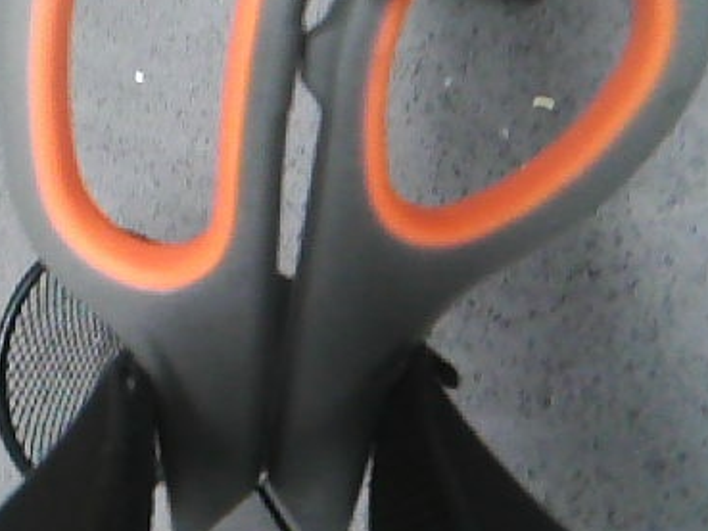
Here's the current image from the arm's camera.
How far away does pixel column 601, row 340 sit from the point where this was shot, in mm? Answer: 335 mm or so.
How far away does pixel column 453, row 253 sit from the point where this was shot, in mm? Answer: 106 mm or so.
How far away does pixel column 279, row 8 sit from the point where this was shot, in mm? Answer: 94 mm or so.
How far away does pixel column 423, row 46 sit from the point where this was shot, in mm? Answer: 376 mm or so.
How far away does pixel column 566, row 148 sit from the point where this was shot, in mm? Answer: 105 mm or so.
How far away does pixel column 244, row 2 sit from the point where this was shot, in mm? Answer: 97 mm or so.
